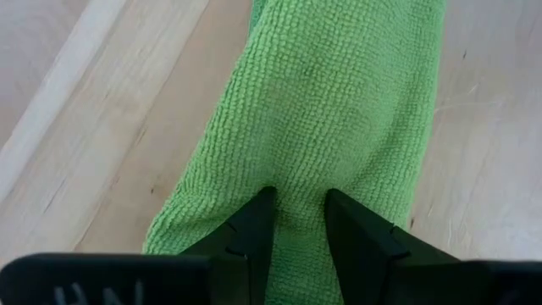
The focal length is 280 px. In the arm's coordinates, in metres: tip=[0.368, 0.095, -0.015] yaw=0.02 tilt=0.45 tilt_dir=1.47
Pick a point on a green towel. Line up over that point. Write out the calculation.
Green towel: pixel (318, 127)
Where the gripper would land: (298, 202)
Gap right in the picture ≈ 0.006 m
Gap up in the picture ≈ 0.028 m
Picture right, in the arm's axes = (cos(yaw), sin(yaw)) = (cos(0.02), sin(0.02)) = (1.000, 0.020)
Picture up, in the arm's axes = (-sin(yaw), cos(yaw)) = (-0.020, 1.000)
Move = gap right * picture right + gap up * picture up = 0.006 * (1.000, 0.020) + 0.028 * (-0.020, 1.000) = (0.005, 0.028) m
Goal = tip + move = (0.368, 0.095) + (0.005, 0.028) = (0.373, 0.123) m
Distance to move = sqrt(0.005^2 + 0.028^2) = 0.028 m
Lined up before the move (within 0.02 m)? 0.028 >= 0.02, so no
